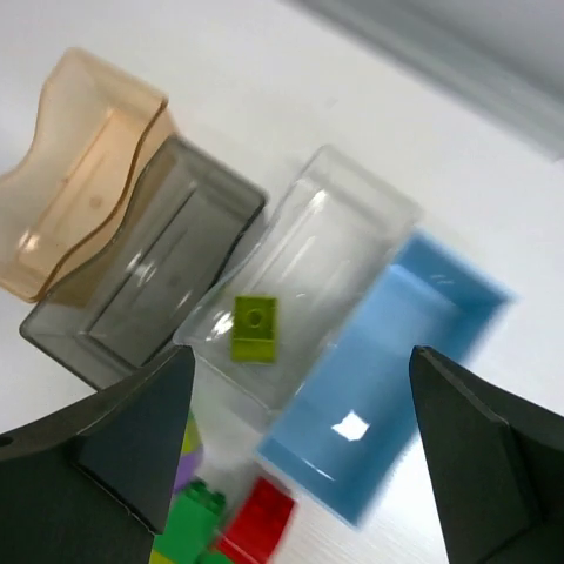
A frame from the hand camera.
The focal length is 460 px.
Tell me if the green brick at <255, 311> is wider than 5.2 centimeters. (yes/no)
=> No
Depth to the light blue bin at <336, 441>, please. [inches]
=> 13.3 inches, roughly.
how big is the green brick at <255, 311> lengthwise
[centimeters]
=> Approximately 4.7 centimeters.
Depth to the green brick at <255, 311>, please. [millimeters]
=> Somewhere near 335 millimeters.
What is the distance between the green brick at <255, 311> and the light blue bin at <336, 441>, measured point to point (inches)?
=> I'd say 4.4 inches.
